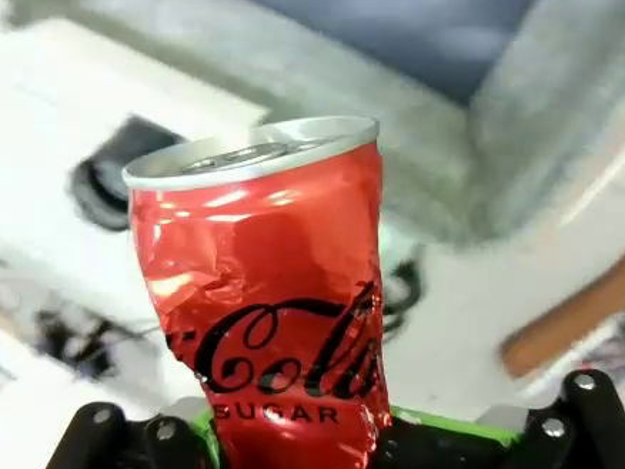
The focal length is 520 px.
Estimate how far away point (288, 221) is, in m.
0.095
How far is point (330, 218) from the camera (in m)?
0.097
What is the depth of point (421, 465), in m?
0.108
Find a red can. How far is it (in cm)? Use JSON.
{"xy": [256, 220], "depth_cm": 9.4}
